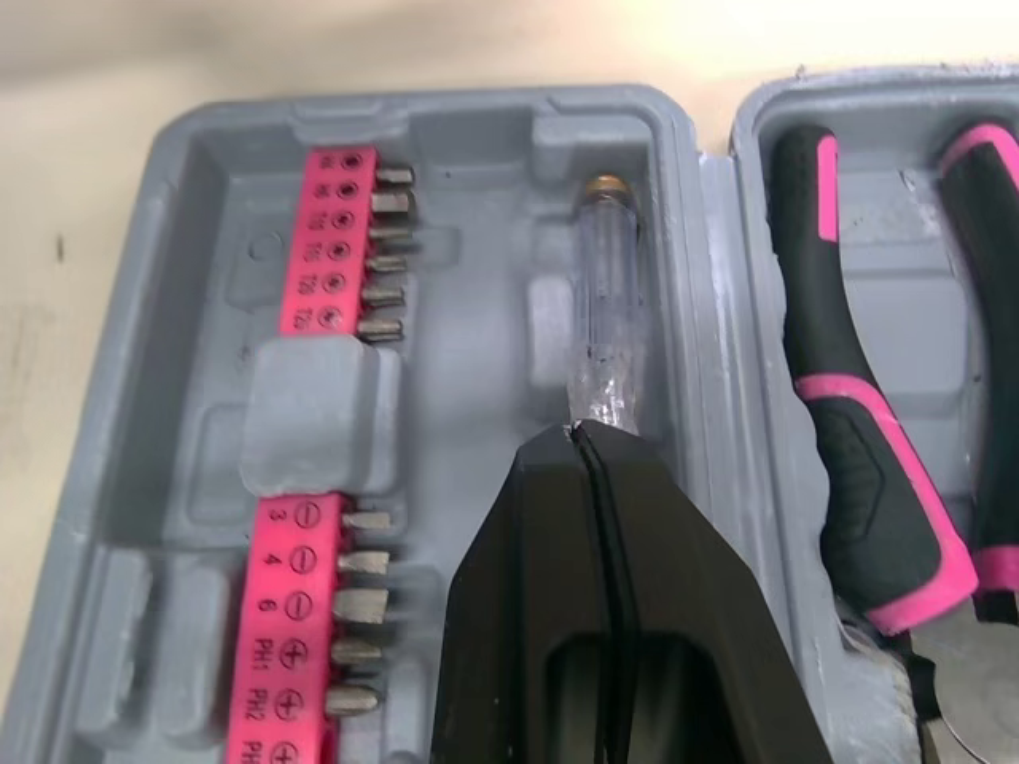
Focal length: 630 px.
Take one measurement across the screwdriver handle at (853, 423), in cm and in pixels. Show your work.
True span ~ 10.0 cm
Edges: (771, 166), (917, 624)
Span in pixels = sqrt((917 - 771)**2 + (624 - 166)**2) = 481 px
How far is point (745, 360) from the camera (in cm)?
12.1
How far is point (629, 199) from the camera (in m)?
0.144
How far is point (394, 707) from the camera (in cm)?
11.1
